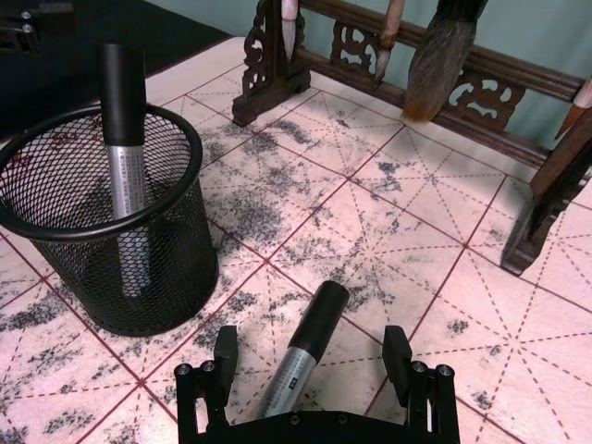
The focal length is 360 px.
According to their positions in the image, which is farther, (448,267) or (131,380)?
(448,267)

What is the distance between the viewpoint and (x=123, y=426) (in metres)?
0.174

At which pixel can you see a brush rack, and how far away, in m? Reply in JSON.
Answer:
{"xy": [277, 55], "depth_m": 0.320}

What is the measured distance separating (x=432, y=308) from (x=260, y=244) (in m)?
0.118

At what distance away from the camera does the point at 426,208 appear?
0.277m

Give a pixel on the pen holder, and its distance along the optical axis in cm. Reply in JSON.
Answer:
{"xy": [157, 268], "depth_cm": 17.1}

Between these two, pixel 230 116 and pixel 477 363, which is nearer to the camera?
pixel 477 363

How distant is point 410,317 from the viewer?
0.220 metres

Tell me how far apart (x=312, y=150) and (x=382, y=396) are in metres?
0.201

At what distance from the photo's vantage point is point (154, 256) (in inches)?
6.51

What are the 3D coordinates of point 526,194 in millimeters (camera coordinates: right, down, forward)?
(186, -23, 292)

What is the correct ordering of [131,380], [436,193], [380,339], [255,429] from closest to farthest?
[255,429] < [131,380] < [380,339] < [436,193]

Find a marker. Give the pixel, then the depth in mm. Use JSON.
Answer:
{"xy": [302, 354], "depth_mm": 188}

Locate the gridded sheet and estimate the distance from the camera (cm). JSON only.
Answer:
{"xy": [416, 231], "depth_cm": 26.2}

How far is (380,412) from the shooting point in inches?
7.28

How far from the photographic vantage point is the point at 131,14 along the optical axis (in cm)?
46.0

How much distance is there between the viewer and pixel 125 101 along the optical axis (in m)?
0.162

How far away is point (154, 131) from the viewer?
0.630ft

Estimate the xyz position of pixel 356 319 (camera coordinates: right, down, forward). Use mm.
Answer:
(36, 58, 218)

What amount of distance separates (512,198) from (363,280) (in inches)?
5.99

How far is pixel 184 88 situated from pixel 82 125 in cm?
19.8
